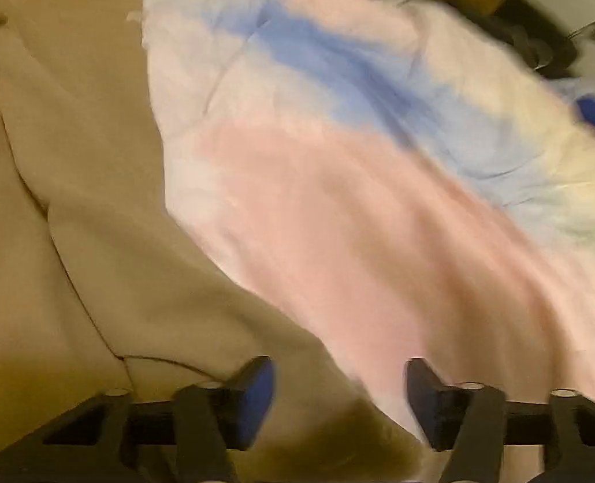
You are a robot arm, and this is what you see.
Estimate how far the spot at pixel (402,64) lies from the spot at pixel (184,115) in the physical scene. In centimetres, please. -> 30 centimetres
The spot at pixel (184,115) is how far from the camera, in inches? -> 11 inches
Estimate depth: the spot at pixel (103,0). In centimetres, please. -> 29 centimetres
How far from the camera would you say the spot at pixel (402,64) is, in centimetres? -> 46 centimetres
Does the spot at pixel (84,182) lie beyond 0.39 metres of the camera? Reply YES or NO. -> NO
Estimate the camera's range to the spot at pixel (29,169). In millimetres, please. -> 177 millimetres
